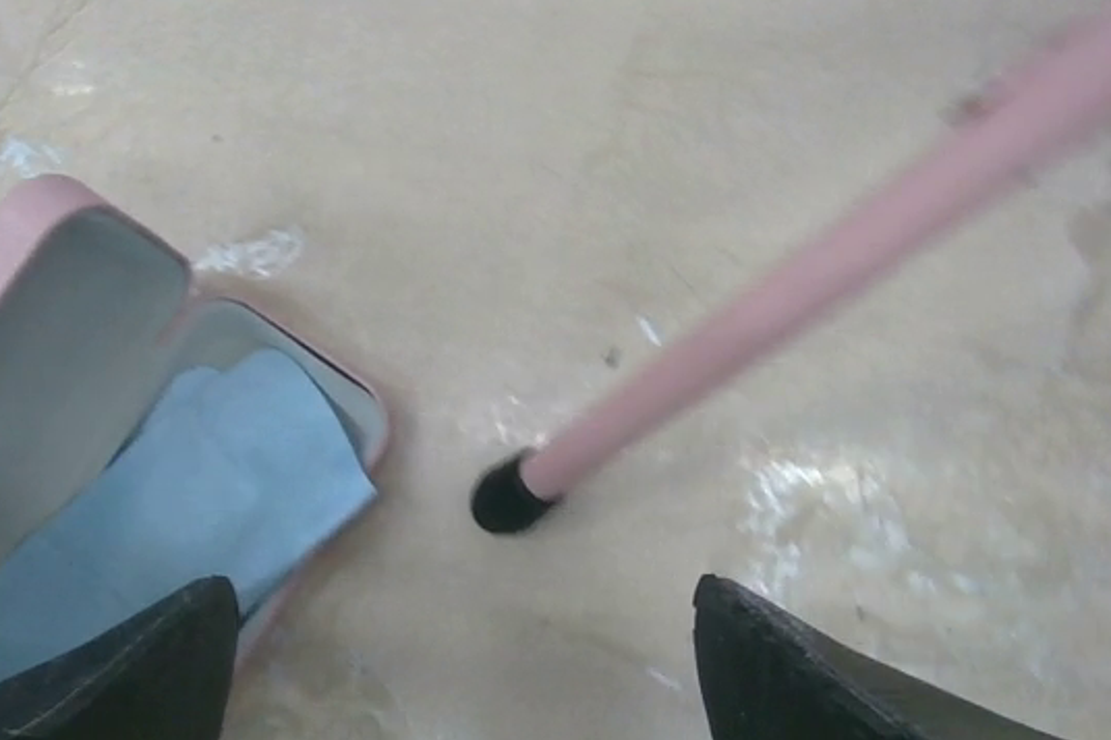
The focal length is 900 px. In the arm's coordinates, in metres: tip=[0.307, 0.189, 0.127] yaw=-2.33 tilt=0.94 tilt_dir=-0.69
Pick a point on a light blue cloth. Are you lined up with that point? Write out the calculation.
Light blue cloth: pixel (237, 484)
Where the gripper would land if it went straight down: (498, 629)
Gap right in the image ≈ -0.073 m
Gap up in the image ≈ 0.041 m
Image right, in the arm's axes = (cos(yaw), sin(yaw)) = (cos(-2.33), sin(-2.33)) = (-0.688, -0.725)
Image up, in the arm's axes = (-sin(yaw), cos(yaw)) = (0.725, -0.688)
Move = gap right · image right + gap up · image up = -0.073 · (-0.688, -0.725) + 0.041 · (0.725, -0.688) = (0.080, 0.025) m
Goal = tip + move = (0.307, 0.189) + (0.080, 0.025) = (0.387, 0.214) m
Distance to move = √(0.080² + 0.025²) = 0.084 m
Lined up (within 0.02 m)? 0.084 ≥ 0.02, so no
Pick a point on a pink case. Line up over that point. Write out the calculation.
Pink case: pixel (11, 390)
Where the gripper would land if it went straight down: (498, 629)
Gap right in the image ≈ -0.110 m
Gap up in the image ≈ 0.056 m
Image right, in the arm's axes = (cos(yaw), sin(yaw)) = (cos(-2.33), sin(-2.33)) = (-0.688, -0.725)
Image up, in the arm's axes = (-sin(yaw), cos(yaw)) = (0.725, -0.688)
Move = gap right · image right + gap up · image up = -0.110 · (-0.688, -0.725) + 0.056 · (0.725, -0.688) = (0.116, 0.041) m
Goal = tip + move = (0.307, 0.189) + (0.116, 0.041) = (0.423, 0.230) m
Distance to move = √(0.116² + 0.041²) = 0.123 m
Lined up already (within 0.02 m)? 0.123 ≥ 0.02, so no
